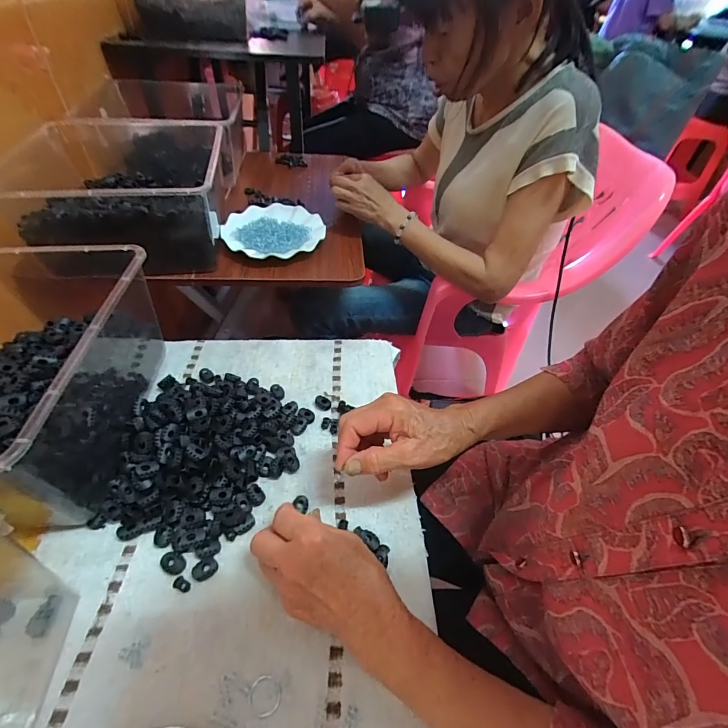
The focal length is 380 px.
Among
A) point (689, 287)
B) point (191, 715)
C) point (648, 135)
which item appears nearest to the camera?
point (689, 287)

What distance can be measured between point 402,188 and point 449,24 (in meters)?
0.430

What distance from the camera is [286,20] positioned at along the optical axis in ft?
3.661

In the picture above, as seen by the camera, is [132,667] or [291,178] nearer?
[132,667]

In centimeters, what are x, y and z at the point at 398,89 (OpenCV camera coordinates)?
(9.8, -78.5, 107.4)

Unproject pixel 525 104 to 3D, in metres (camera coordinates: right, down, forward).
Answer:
(0.251, -0.404, 0.584)

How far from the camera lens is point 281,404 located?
1.563 feet

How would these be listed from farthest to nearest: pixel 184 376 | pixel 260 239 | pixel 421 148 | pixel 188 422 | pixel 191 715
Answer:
pixel 421 148
pixel 260 239
pixel 184 376
pixel 188 422
pixel 191 715

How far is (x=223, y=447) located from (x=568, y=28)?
2.472 feet

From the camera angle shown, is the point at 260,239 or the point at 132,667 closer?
the point at 132,667

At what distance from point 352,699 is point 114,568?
241mm

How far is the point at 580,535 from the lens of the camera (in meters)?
0.285

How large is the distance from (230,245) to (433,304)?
0.380 m

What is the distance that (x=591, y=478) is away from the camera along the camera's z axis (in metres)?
0.278

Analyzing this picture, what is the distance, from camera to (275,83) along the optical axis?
1399 mm

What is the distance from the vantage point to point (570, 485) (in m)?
0.293

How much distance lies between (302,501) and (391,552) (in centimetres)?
10.4

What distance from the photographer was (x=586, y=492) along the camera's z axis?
0.281 metres

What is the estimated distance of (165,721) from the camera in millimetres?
282

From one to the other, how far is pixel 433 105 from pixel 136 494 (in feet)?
4.015

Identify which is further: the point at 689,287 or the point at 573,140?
the point at 573,140

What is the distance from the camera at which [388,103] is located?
1.088m

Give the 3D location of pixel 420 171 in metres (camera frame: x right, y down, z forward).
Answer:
(0.136, -0.464, 0.904)
